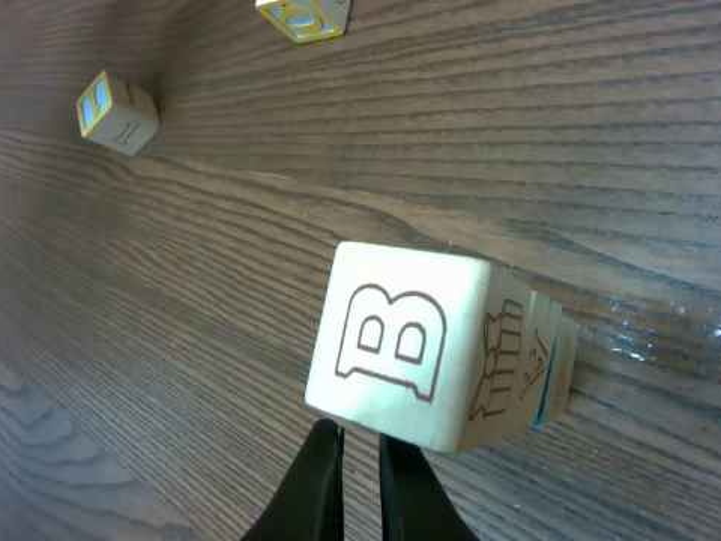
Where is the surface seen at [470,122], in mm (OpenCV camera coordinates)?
(42, -56, 181)

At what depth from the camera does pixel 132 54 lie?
326mm

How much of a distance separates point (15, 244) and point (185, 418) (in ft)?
0.770

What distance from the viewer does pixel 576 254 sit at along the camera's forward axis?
15.2 centimetres

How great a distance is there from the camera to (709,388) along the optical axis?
0.419ft

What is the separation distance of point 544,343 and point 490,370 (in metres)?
0.038

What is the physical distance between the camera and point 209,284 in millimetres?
244

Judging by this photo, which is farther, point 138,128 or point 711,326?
point 138,128

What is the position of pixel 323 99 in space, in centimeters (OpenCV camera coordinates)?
(-1.7, -7.8, 22.4)

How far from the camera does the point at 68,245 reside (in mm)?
325

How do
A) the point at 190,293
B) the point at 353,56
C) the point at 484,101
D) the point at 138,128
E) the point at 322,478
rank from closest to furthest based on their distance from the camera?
the point at 322,478, the point at 484,101, the point at 353,56, the point at 190,293, the point at 138,128

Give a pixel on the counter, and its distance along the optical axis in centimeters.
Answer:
(682, 166), 14.0 centimeters

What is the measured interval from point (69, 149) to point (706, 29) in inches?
14.63

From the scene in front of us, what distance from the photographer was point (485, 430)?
8.6cm

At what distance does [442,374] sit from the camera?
75 mm

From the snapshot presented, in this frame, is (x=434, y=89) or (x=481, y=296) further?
(x=434, y=89)

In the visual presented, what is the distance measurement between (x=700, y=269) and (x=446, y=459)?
97 millimetres

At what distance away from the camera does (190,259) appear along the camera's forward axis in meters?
0.255
